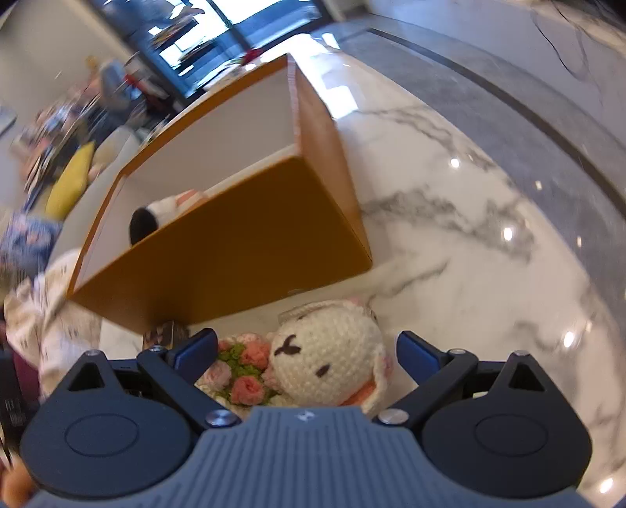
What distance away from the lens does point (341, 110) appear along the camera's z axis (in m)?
0.357

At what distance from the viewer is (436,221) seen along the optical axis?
216mm

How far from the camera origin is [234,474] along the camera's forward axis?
3.9 centimetres

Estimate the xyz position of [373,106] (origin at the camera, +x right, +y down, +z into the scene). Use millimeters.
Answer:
(85, -200, 331)

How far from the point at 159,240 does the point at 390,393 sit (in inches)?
7.03

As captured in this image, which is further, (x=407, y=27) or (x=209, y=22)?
(x=209, y=22)

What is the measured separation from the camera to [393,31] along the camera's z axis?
4.590 ft

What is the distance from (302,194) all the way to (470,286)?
0.129 meters

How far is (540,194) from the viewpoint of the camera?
56.3 centimetres

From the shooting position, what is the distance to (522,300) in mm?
155

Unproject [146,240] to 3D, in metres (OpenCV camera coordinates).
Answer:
(-0.104, -0.015, 0.172)

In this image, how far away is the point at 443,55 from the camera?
1.028m

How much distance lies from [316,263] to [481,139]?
83.4 centimetres

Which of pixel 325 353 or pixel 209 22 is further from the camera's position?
pixel 209 22

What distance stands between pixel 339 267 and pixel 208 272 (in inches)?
3.78

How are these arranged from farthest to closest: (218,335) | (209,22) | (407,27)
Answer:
1. (209,22)
2. (407,27)
3. (218,335)

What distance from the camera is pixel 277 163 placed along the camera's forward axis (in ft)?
0.447

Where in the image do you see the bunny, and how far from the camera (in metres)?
(329, 360), 0.142 metres
